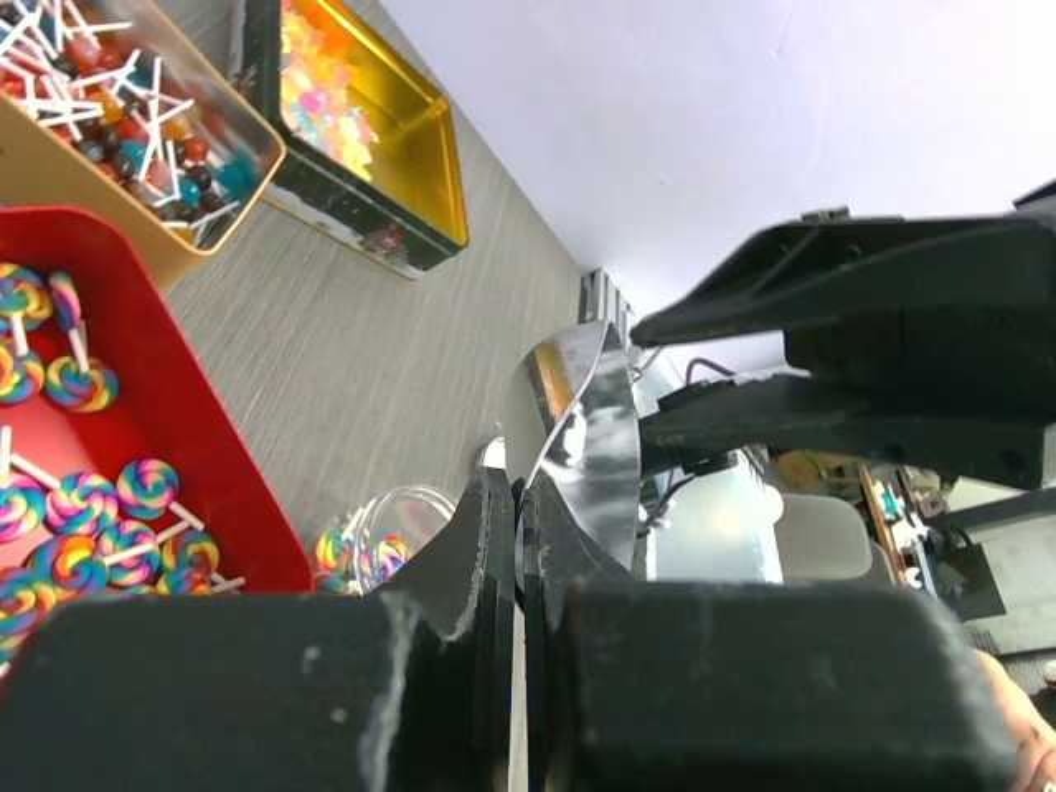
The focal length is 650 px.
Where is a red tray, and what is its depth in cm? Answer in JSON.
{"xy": [167, 416], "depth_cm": 27.6}
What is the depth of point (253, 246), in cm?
38.6
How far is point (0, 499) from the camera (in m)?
0.232
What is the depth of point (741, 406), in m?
0.235
